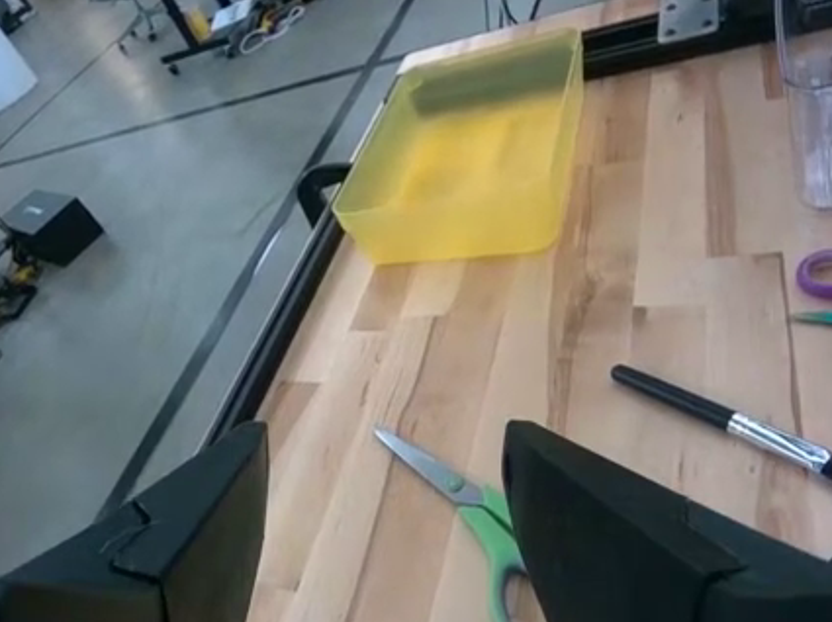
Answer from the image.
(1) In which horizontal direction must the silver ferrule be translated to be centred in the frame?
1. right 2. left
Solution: 2
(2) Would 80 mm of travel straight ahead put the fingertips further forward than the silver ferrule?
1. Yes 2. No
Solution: 2
